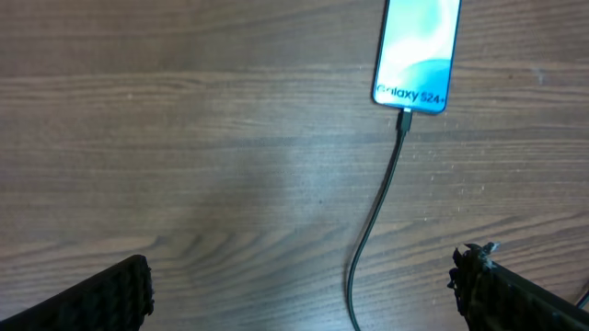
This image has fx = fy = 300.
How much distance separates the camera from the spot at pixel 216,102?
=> Approx. 298 mm
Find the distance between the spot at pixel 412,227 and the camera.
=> Approx. 302 mm
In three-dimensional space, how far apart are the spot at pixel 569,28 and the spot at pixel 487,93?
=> Approx. 117 mm
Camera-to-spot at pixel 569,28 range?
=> Approx. 319 mm
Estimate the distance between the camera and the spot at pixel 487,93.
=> Approx. 311 mm
